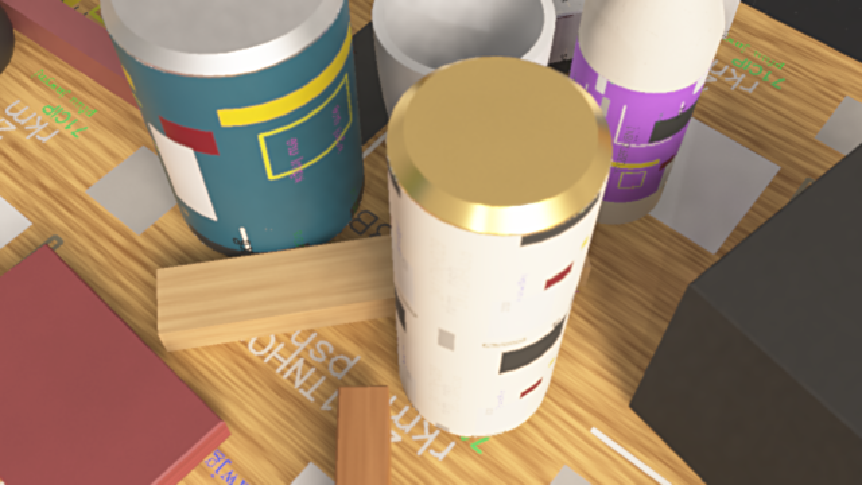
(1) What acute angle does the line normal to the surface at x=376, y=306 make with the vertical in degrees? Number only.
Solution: 88
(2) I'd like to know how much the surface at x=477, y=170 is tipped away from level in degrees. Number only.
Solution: 0
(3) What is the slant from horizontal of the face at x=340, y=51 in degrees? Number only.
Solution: 90
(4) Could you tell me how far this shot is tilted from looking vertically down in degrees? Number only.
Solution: 32
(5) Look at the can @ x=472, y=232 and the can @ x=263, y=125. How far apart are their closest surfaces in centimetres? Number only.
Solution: 4.8
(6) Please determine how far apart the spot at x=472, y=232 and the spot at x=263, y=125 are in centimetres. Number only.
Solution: 10.3
